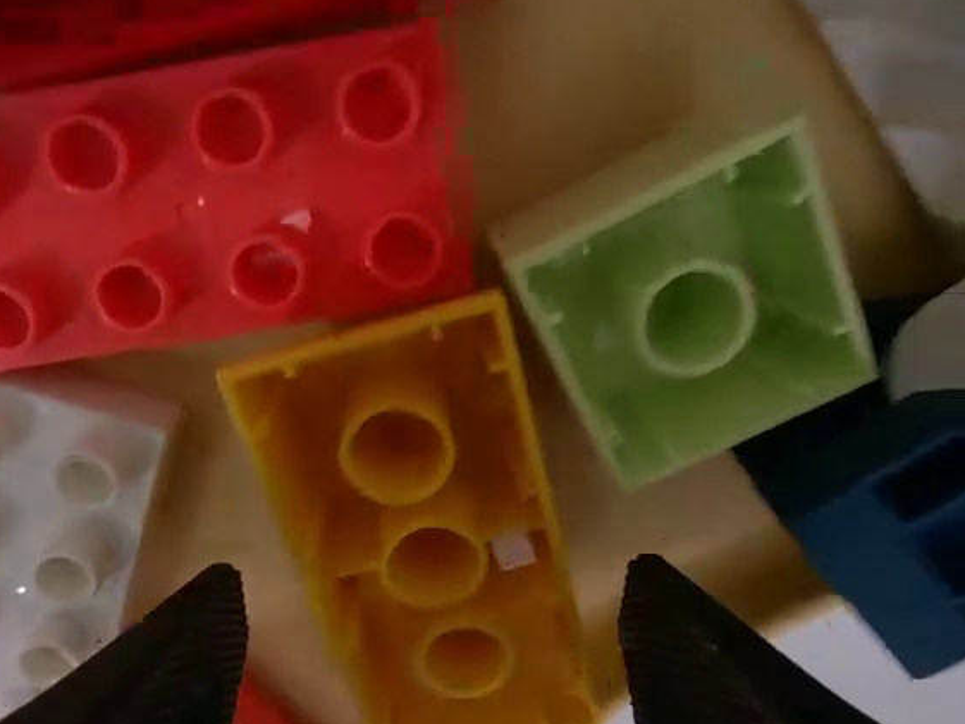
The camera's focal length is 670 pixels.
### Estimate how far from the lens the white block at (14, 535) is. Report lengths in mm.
95 millimetres

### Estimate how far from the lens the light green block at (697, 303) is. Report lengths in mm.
79 millimetres

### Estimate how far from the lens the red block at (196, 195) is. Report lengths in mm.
78 millimetres

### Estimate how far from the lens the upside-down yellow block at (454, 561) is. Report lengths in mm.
89 millimetres

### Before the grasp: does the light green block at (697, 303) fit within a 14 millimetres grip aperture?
no

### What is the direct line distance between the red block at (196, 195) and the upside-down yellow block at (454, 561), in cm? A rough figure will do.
6 centimetres

